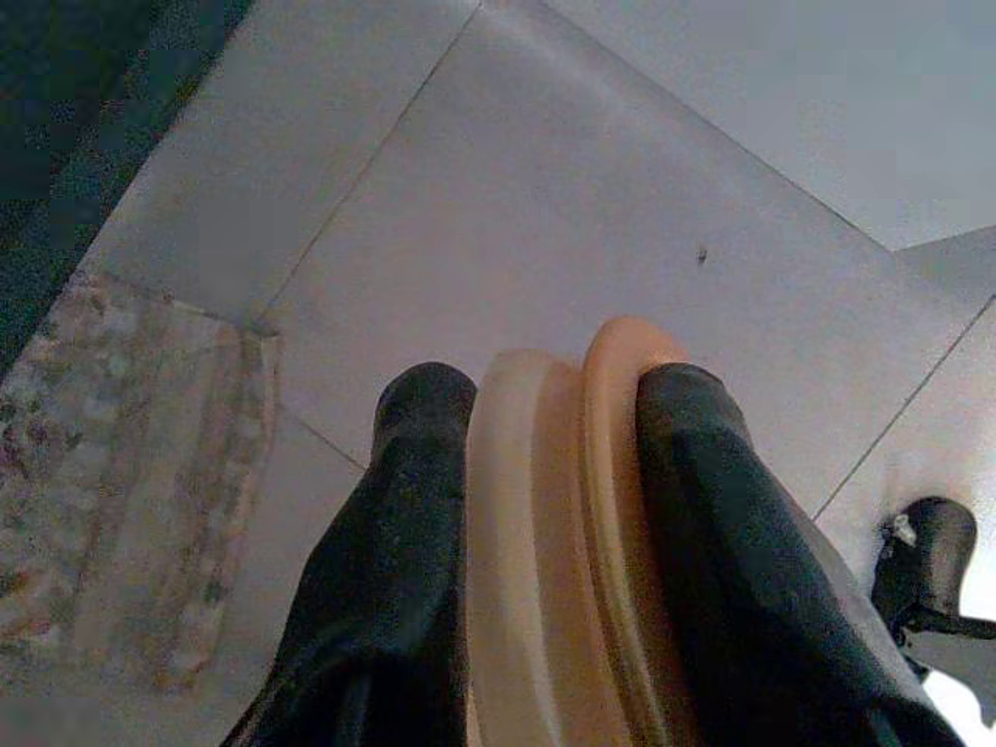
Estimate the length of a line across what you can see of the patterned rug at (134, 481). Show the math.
Physical size ≈ 40.2 cm
Edge pixels: (126, 684), (142, 289)
Size in the image = √((142 − 126)² + (684 − 289)²) = 395 px
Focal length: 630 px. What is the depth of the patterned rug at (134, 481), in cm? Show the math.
Depth = focal length × physical size / size in the image = 630 × 40.2 / 395 = 64.1 cm
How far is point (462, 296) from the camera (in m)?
0.633
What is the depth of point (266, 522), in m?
0.644
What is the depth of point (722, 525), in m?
0.061
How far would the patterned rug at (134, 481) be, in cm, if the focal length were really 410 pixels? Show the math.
Depth = focal length × physical size / size in the image = 410 × 40.2 / 395 = 41.7 cm
